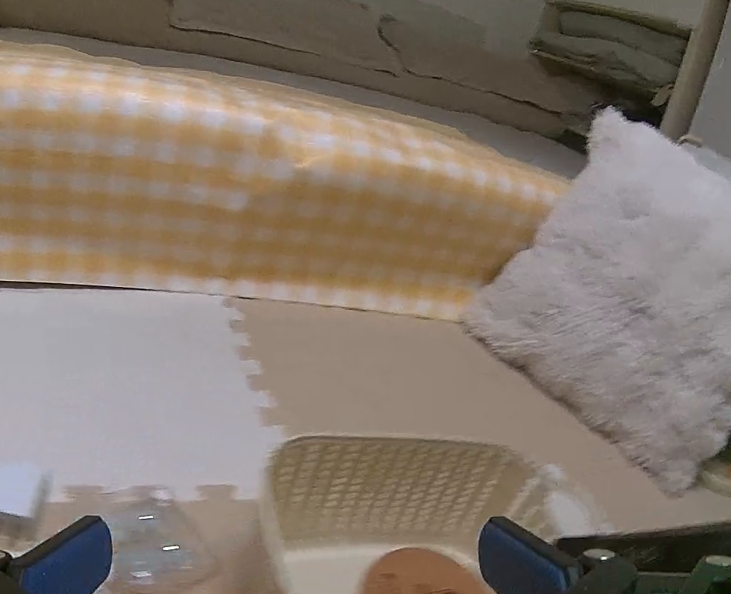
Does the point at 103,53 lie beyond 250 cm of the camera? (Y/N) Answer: N.
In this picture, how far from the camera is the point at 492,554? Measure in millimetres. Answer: 123
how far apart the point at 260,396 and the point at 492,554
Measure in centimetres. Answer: 37.7
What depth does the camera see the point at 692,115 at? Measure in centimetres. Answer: 156.3
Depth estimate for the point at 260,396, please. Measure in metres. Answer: 0.478
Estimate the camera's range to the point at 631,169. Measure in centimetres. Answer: 63.0
